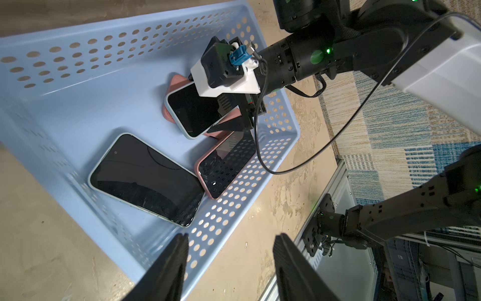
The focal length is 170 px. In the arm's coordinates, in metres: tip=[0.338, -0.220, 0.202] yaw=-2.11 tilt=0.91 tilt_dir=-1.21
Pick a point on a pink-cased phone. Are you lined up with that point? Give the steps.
Pink-cased phone: at (179, 80)
Going straight down, the gripper lands at: (154, 207)
Gap right in the picture ≈ 0.021 m
Gap up in the picture ≈ 0.181 m
Picture right, in the arm's axes = (cos(yaw), sin(yaw)) = (cos(-2.11), sin(-2.11)) = (-0.513, -0.858)
Picture up, in the arm's axes = (-sin(yaw), cos(yaw)) = (0.858, -0.513)
Move = gap right * picture right + gap up * picture up = 0.021 * (-0.513, -0.858) + 0.181 * (0.858, -0.513) = (0.145, -0.111) m
Target = tip + move = (0.338, -0.220) + (0.145, -0.111) = (0.483, -0.331) m
Distance to move = sqrt(0.145^2 + (-0.111)^2) = 0.183 m
Lined up (within 0.02 m)? 0.183 >= 0.02, so no
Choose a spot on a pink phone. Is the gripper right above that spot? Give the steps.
Pink phone: at (221, 164)
Going straight down, the gripper lands at: (154, 207)
Gap right in the picture ≈ 0.100 m
Gap up in the picture ≈ 0.059 m
Picture right, in the arm's axes = (cos(yaw), sin(yaw)) = (cos(-2.11), sin(-2.11)) = (-0.513, -0.858)
Picture up, in the arm's axes = (-sin(yaw), cos(yaw)) = (0.858, -0.513)
Move = gap right * picture right + gap up * picture up = 0.100 * (-0.513, -0.858) + 0.059 * (0.858, -0.513) = (-0.001, -0.116) m
Target = tip + move = (0.338, -0.220) + (-0.001, -0.116) = (0.337, -0.336) m
Distance to move = sqrt((-0.001)^2 + (-0.116)^2) = 0.116 m
Lined up (within 0.02 m)? 0.116 >= 0.02, so no
